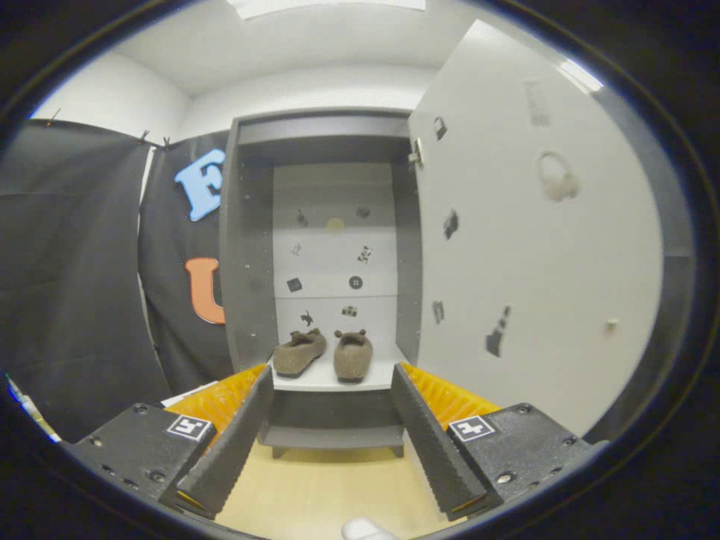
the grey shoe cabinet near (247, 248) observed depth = 474 mm
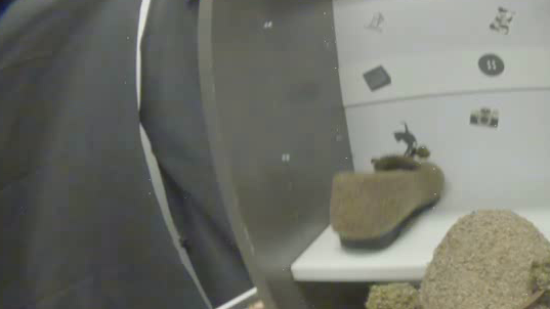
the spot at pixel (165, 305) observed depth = 910 mm
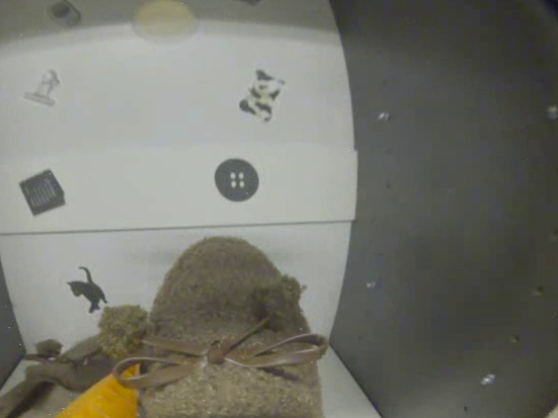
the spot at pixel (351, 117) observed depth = 321 mm
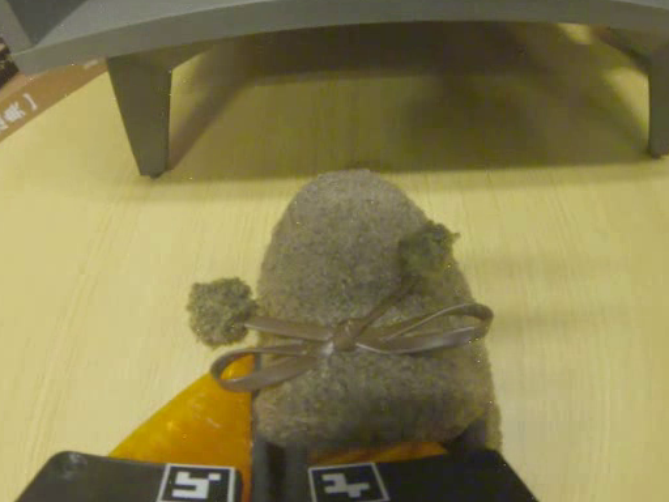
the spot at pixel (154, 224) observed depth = 112 mm
